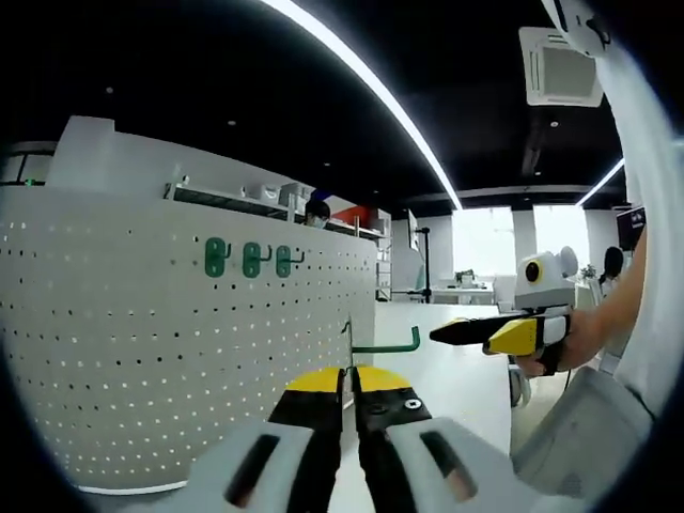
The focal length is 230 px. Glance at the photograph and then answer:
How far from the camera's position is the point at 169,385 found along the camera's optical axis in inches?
6.43

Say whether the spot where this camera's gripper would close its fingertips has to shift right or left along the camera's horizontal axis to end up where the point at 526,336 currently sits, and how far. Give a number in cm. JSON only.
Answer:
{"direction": "right", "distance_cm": 13.2}

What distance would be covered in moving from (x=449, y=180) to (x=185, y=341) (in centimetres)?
433.1

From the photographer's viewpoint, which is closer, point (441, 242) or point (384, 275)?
point (384, 275)

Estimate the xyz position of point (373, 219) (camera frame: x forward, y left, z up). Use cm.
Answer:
(491.2, -62.9, 92.1)

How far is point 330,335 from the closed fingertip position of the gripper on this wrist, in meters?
0.28

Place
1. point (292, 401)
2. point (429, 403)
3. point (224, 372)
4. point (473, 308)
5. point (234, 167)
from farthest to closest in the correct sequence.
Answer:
1. point (234, 167)
2. point (473, 308)
3. point (429, 403)
4. point (224, 372)
5. point (292, 401)

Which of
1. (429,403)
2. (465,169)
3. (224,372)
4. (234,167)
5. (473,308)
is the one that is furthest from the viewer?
(465,169)

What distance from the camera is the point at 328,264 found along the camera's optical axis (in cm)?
39.2

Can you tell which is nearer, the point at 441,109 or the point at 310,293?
the point at 310,293

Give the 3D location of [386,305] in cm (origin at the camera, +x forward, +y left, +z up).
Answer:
(194.1, -36.3, -38.3)

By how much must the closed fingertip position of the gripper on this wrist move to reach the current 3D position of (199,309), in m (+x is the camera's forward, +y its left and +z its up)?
(0.084, 0.158, -0.002)

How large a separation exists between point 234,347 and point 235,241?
0.432 feet

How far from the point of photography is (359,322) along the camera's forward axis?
0.47 meters

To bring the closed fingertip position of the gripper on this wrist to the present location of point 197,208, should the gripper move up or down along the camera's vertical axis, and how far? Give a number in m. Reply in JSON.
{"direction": "up", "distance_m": 0.108}

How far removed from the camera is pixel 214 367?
0.21 meters

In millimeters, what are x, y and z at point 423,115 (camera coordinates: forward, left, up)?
(2301, -994, 1836)

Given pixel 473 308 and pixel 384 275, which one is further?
pixel 384 275

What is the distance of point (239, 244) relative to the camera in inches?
9.99

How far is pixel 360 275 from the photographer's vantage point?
476 millimetres

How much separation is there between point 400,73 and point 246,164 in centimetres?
231.8

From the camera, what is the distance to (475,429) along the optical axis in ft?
0.94

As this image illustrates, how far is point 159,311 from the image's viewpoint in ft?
0.56

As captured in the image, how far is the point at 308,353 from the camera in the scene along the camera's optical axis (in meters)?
0.34

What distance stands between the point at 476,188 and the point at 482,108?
2.64 metres

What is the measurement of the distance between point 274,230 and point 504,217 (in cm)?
619.2

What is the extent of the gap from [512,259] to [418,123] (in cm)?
419.4
